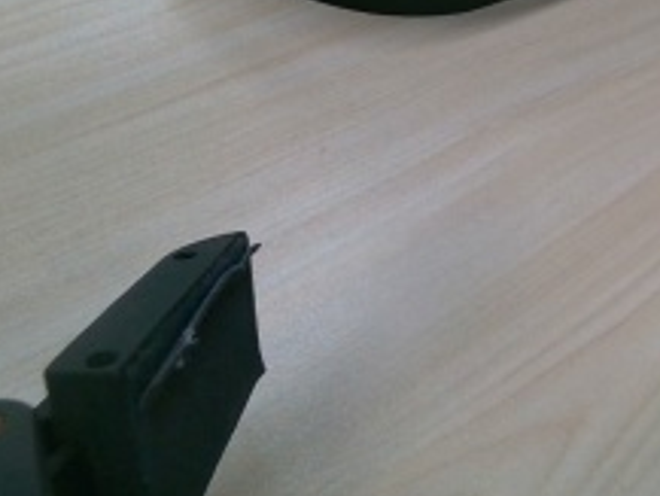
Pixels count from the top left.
Verify: point (479, 135) has smaller depth from the camera than point (369, 363).
A: Yes B: No
-> B
Along the viewing direction, how far away is point (235, 13)?
A: 37.4cm B: 18.8cm C: 4.8cm D: 9.5cm
-> B
What's the depth of point (393, 205) in this frame?
A: 16.9cm B: 25.3cm
-> A
How far from the camera would you say point (293, 150) is?
A: 4.9cm B: 9.2cm C: 17.2cm D: 2.6cm
-> C
